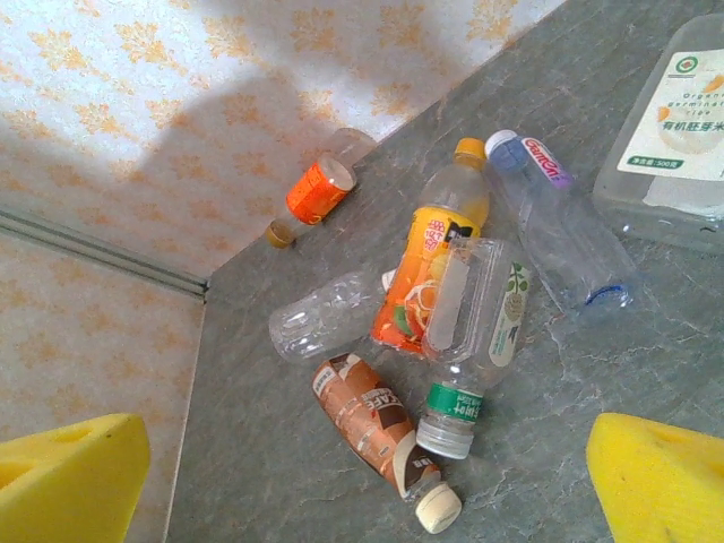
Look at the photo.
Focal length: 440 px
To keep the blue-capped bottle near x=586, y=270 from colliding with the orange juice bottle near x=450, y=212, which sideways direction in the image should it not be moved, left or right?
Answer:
Left
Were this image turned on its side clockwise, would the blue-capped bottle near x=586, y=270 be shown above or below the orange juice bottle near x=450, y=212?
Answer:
Below
